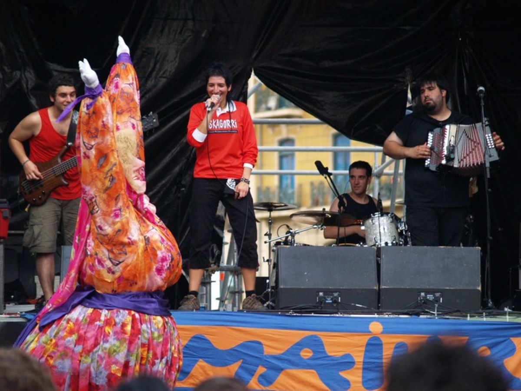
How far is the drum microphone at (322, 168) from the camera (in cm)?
1541.4
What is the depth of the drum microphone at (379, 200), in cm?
1580.5
